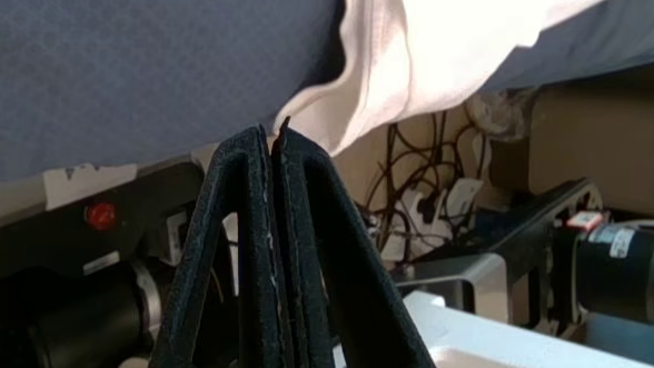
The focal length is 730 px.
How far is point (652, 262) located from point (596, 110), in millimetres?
968 millimetres
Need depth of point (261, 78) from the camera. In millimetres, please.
354 millimetres
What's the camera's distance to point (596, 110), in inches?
62 inches
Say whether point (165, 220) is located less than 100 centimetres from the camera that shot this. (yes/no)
Yes
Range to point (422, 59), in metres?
0.37 metres
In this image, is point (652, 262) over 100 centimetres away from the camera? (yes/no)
No
